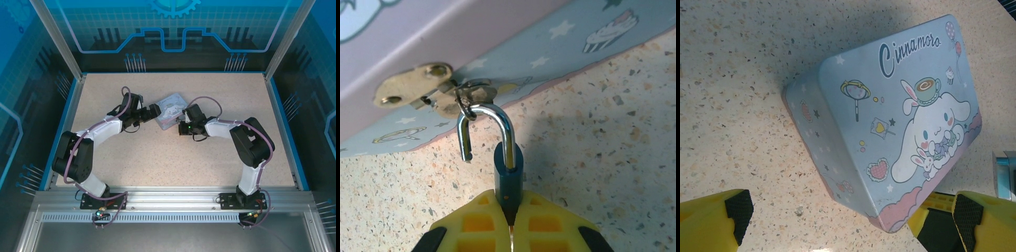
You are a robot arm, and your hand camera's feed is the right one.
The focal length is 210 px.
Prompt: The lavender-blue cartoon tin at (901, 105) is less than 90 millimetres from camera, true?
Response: No

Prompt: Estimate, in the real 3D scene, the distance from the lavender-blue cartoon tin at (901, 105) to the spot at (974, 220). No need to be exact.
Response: Approx. 90 millimetres

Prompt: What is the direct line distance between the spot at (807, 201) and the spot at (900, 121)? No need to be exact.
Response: Approx. 111 millimetres

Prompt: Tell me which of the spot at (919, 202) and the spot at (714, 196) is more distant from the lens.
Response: The spot at (919, 202)

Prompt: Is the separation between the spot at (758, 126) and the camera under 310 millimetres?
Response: Yes

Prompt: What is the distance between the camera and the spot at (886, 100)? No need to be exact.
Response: Approx. 142 millimetres

